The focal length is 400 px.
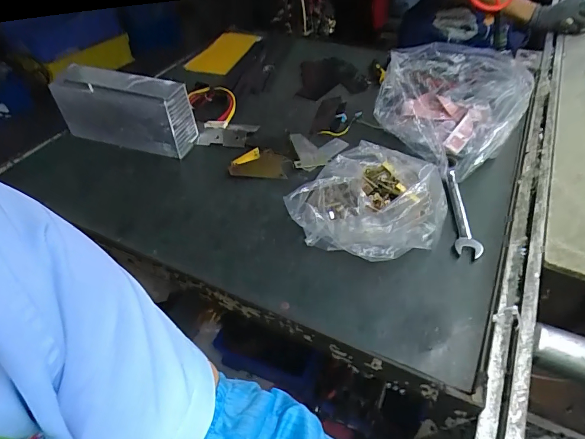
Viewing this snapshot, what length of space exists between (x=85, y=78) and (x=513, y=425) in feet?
2.492

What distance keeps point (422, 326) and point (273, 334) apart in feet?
1.202

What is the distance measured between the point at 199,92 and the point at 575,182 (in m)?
0.681

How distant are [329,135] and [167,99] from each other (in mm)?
272

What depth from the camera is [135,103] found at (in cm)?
64.2

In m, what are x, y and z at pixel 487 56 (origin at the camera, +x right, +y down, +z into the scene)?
(0.298, -0.249, 0.606)

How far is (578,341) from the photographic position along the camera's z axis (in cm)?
43.5

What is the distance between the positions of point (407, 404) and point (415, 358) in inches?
14.50

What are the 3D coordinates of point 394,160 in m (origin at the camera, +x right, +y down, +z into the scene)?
(0.143, -0.083, 0.555)

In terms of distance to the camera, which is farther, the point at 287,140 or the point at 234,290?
the point at 287,140

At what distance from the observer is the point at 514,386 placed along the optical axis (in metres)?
0.391

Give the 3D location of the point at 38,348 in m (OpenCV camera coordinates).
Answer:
(-0.111, 0.056, 0.173)

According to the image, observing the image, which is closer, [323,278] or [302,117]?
[323,278]

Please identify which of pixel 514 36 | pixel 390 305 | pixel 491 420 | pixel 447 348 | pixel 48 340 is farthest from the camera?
pixel 514 36

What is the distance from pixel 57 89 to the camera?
0.688 m

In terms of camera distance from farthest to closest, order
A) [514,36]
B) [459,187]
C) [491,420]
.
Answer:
[514,36] > [459,187] > [491,420]

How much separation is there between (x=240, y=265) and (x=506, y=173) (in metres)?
0.415

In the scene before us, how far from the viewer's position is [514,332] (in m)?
0.440

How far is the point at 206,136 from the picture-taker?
0.720 metres

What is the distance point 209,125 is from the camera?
737 millimetres

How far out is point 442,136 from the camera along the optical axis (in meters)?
0.601

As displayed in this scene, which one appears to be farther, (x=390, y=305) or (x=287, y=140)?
(x=287, y=140)

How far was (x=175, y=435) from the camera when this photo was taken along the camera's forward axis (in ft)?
0.804
